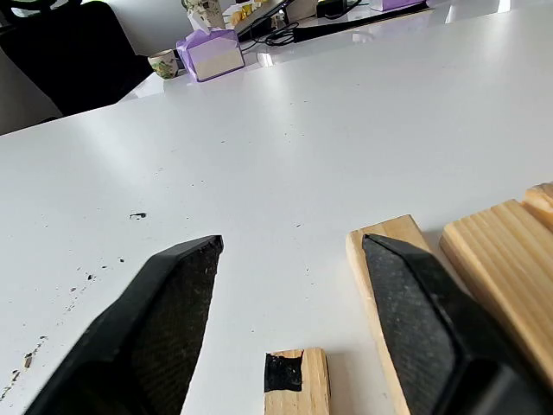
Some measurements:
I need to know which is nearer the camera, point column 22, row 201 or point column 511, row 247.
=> point column 511, row 247
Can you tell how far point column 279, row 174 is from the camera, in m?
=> 0.236 metres
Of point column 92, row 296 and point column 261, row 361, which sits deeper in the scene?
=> point column 92, row 296
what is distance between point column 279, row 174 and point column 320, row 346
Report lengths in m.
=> 0.154 metres
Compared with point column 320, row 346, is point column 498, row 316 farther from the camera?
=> no
